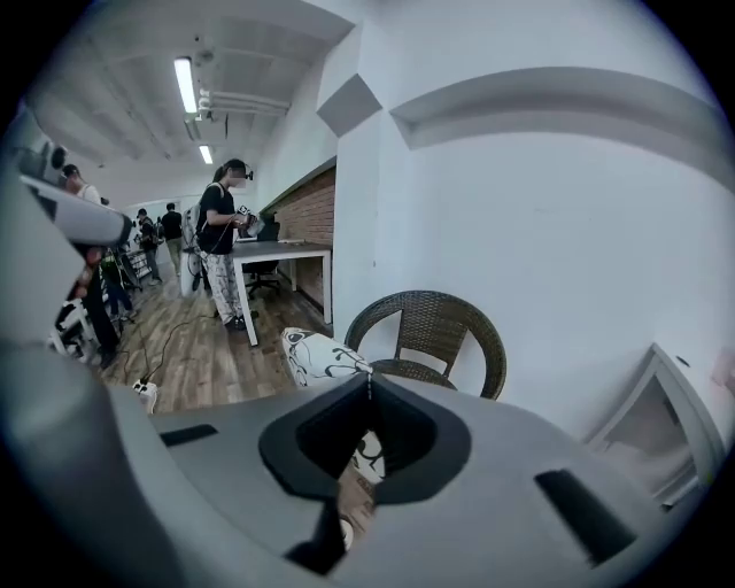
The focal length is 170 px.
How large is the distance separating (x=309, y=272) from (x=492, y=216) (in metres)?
1.851

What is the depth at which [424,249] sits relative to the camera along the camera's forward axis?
78.3 centimetres

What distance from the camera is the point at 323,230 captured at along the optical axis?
1577 mm

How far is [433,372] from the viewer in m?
0.645

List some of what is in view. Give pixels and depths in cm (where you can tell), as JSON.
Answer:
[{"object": "cushion", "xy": [318, 355]}, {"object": "chair", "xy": [442, 334], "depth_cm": 66.5}]

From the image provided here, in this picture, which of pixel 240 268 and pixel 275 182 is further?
pixel 275 182

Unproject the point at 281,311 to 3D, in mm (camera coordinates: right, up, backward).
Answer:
(-996, -260, -1830)

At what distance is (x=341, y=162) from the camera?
87.4 cm

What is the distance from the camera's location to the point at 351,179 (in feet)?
2.700

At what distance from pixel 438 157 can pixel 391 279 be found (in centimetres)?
62.3

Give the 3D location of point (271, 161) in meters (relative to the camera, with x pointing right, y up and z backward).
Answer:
(-1.780, 2.318, -2.469)

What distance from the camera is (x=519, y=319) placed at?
511 millimetres

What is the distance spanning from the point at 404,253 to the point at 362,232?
0.242 metres

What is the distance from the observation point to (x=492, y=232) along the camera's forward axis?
545 mm

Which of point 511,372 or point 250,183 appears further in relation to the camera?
point 250,183

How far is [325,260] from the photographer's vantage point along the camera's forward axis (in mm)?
1470

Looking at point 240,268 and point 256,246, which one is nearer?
point 240,268

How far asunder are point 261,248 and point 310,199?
2.515ft
